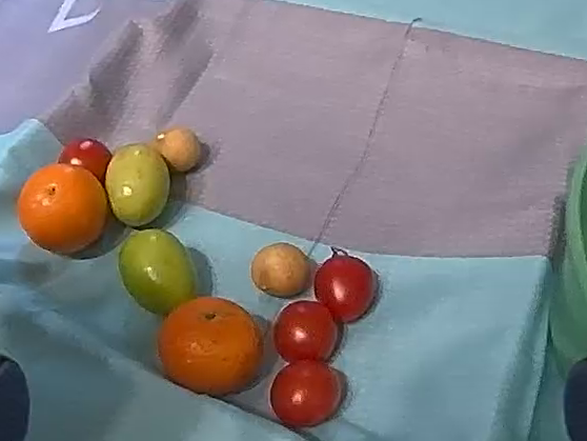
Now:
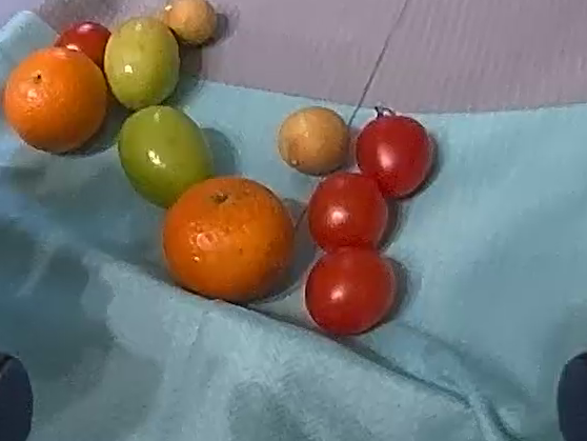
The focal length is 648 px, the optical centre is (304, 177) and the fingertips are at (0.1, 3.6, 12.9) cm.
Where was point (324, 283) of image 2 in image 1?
[286, 387]
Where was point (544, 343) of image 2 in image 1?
out of view
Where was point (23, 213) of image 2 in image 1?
[36, 307]
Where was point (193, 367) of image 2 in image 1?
out of view
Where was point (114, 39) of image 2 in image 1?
[115, 162]
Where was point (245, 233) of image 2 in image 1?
[228, 345]
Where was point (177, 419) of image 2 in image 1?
out of view
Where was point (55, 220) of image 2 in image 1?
[62, 314]
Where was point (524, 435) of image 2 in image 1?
out of view
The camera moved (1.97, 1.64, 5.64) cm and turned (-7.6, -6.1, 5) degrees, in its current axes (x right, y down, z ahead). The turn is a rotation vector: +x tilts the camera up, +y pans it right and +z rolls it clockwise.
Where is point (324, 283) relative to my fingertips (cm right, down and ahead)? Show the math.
Same point in image 1: (286, 387)
Lens distortion: small
With the camera's turn undone = (286, 387) rotated by (7.6, 6.1, -5) degrees = (369, 294)
Disparity in x = 369 - 324 = 45 px
Pixels from centre = 369 - 304 = 65 px
Depth = (focal length * move right - pixels from centre * move ahead) / disparity = (648 * 1.97 - 65 * 5.64) / 45 = (1276.56 - 366.6) / 45 = 909.96 / 45 = 20.2 cm
Right of the camera = (x - centre x) * depth / focal length = (324 - 304) * 20.2 / 648 = 0.6 cm
Down from the camera = (y - centre y) * depth / focal length = (283 - 177) * 20.2 / 648 = 3.3 cm
Offset = (right, down, depth) - fingertips = (0.6, 3.3, 20.2) - (0.1, 3.6, 12.9) = (0.5, -0.3, 7.3) cm
Between the fingers? no
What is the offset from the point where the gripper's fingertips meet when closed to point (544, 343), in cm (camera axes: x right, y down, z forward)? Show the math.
Same point in image 1: out of view, so can't triangulate
Depth by eye ≈ 16.4 cm
Right of the camera ≈ 6.5 cm
Down from the camera ≈ 4.5 cm
Offset = (right, down, depth) - fingertips = (6.5, 4.5, 16.4) - (0.1, 3.6, 12.9) = (6.4, 0.9, 3.5) cm
Between the fingers? no
